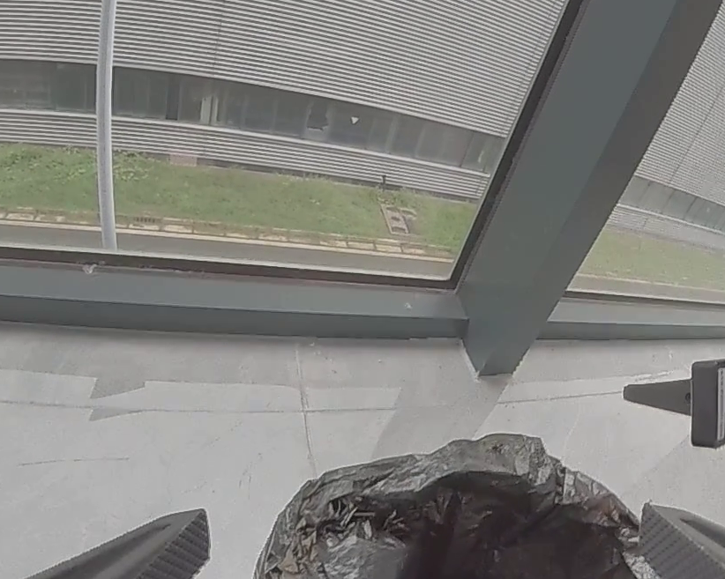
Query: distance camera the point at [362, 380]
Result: 60.7 cm.
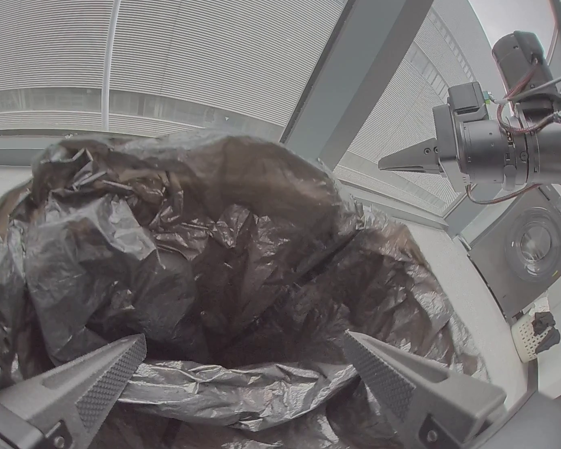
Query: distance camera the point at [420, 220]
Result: 106.4 cm.
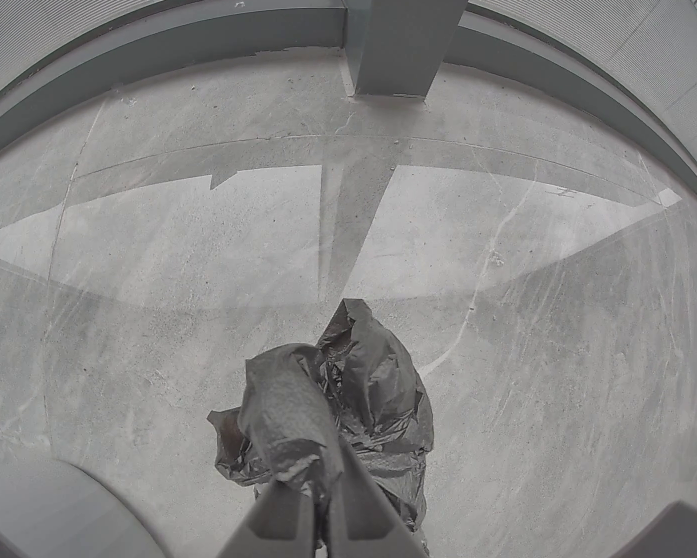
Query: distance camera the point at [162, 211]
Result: 18.3 cm.
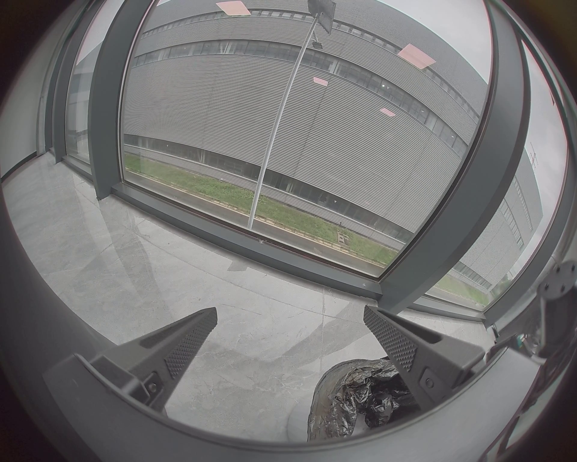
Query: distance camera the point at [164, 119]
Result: 41.1 cm.
